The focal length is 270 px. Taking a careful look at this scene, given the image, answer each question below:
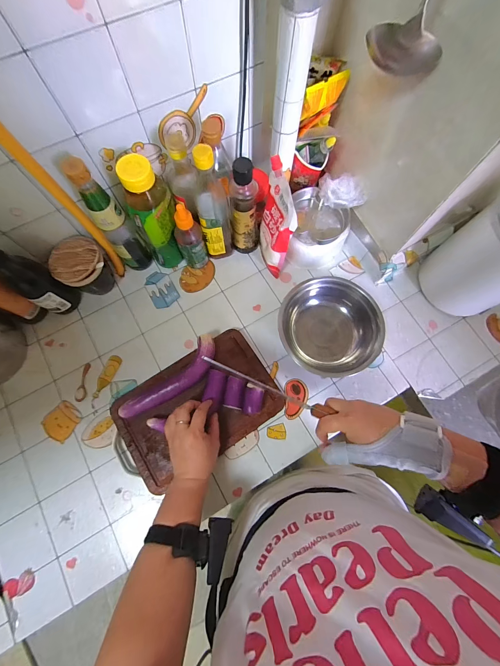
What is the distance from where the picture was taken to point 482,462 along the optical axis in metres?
0.318

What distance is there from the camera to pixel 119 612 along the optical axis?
0.303 m

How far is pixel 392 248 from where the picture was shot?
0.557 m

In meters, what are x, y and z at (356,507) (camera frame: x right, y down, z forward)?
(0.135, 0.220, 0.345)

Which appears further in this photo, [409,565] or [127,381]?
[127,381]

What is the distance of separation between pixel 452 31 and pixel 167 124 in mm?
408

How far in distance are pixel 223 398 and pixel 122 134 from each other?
18.93 inches

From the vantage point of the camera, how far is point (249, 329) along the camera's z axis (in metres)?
0.600

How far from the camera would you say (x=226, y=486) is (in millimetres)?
512

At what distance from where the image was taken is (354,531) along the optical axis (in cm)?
29.0

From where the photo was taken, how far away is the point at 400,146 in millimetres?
453

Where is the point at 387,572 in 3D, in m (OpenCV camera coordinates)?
(0.119, 0.207, 0.236)

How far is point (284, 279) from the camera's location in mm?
631

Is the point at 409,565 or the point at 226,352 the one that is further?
the point at 226,352

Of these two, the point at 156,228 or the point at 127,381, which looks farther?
the point at 127,381

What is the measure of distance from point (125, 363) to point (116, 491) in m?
0.241

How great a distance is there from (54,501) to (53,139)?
61.2 centimetres

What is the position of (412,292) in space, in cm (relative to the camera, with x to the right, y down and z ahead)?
(37.1, -9.3, 62.2)

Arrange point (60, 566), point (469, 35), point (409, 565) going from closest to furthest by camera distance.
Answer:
point (409, 565) < point (469, 35) < point (60, 566)

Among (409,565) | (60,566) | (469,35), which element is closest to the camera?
(409,565)

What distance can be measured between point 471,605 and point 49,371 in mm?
701

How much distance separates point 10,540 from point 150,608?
1.237ft

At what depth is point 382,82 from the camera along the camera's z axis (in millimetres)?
435
